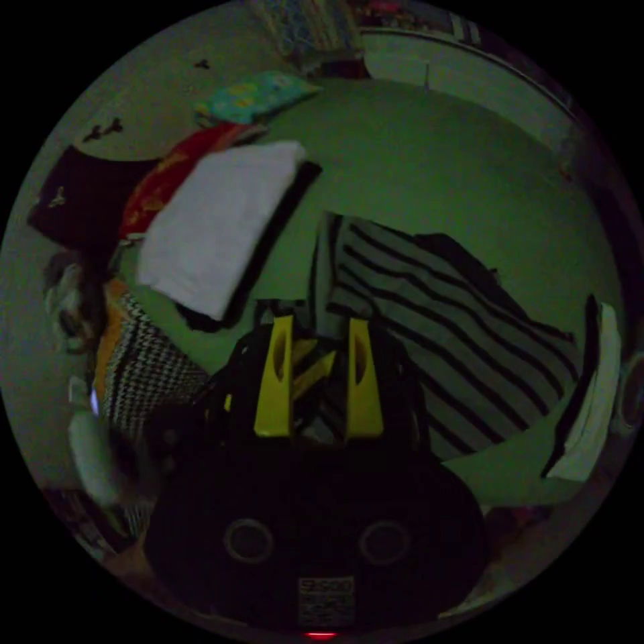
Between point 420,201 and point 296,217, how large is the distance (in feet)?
0.783

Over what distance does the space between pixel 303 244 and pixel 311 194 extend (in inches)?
4.96

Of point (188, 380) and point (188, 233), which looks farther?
point (188, 380)

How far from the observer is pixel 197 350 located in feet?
1.193

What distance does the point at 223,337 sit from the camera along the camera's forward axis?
0.337 meters

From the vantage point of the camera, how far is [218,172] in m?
0.294

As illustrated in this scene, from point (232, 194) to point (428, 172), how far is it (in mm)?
412

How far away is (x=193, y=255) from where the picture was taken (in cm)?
28.6

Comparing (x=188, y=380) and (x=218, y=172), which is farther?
(x=188, y=380)

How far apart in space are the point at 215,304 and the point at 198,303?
1.48 inches

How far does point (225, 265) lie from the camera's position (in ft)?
0.928

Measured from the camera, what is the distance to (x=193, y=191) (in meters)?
0.292

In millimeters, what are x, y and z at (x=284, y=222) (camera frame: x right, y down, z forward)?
(-75, -197, 324)

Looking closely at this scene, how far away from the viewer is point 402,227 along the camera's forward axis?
280mm

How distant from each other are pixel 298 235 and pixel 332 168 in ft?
0.678

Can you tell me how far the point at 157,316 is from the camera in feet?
1.322

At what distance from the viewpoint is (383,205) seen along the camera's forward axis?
0.295 metres

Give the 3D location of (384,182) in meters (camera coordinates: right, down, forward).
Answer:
(0.122, -0.289, 0.306)

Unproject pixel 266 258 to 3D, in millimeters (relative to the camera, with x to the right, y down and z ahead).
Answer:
(-103, -122, 319)

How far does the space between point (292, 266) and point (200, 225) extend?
0.677 feet
